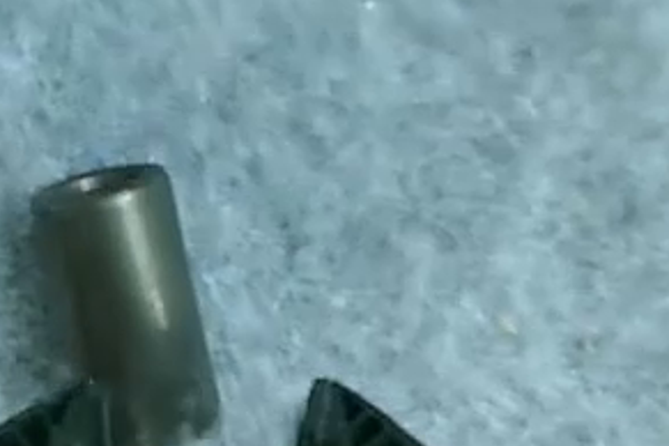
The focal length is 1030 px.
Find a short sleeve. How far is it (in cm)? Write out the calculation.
Location: (129, 290)
Edges: (71, 324), (197, 296)
Size in the image = sqrt((197 - 71)**2 + (324 - 296)**2) = 129 px
Actual size ~ 1.6 cm
Depth = focal length * actual size / size in the image = 1030 * 1.6 / 129 = 12.8 cm
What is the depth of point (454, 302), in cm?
13.9
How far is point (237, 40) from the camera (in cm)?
13.0
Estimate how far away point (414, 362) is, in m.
0.141
